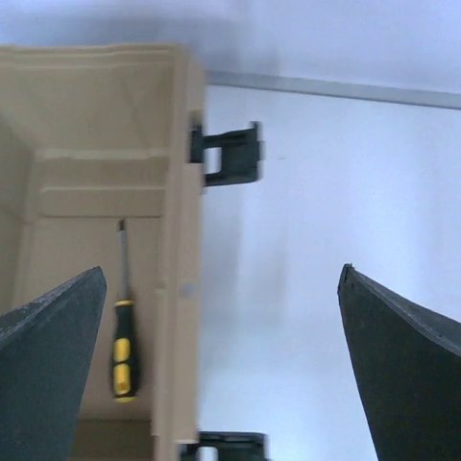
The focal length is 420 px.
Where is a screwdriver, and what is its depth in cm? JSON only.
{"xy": [124, 354], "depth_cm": 42.9}
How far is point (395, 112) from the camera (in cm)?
54.1
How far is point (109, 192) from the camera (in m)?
0.510
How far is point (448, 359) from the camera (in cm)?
7.6
